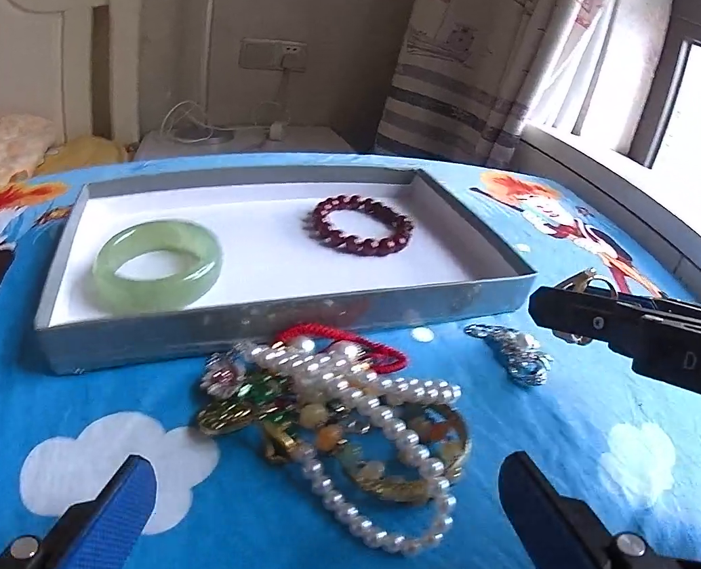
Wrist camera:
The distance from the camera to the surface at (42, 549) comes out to 0.053 m.
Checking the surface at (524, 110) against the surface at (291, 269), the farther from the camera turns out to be the surface at (524, 110).
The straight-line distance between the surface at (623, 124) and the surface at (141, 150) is 1.155 m.
